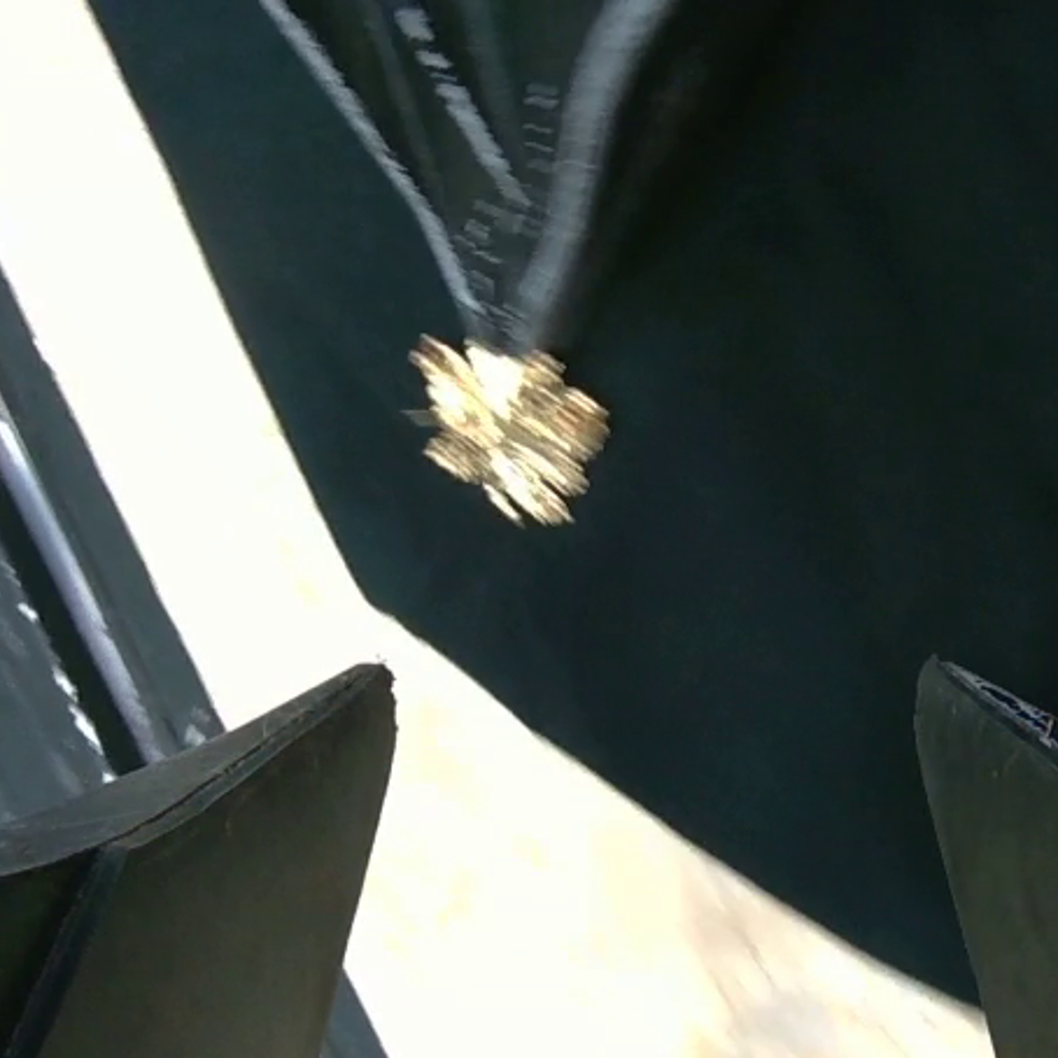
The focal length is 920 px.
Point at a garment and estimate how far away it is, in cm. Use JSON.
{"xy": [972, 315], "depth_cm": 14.7}
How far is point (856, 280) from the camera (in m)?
0.15
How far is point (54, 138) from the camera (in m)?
0.21
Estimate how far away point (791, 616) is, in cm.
16.9
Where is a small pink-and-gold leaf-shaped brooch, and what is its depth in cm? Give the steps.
Pixel: (520, 436)
Opposite edges: (494, 503), (515, 358)
Apparent size = √((515 - 494)² + (503 - 358)²) = 147 px
True size ≈ 2.9 cm
Distance from the camera = focal length · true size / apparent size = 920 · 2.9 / 147 = 18.1 cm
